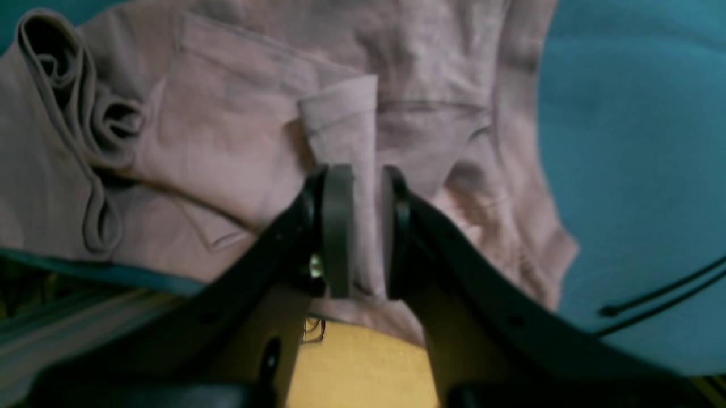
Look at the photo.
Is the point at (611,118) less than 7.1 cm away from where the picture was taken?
No
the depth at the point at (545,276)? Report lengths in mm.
154 mm
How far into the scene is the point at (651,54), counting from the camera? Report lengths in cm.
14.7 cm
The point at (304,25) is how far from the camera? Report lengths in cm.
16.7 cm
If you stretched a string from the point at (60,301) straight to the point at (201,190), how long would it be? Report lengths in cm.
30.9 cm
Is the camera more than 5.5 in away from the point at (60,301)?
Yes
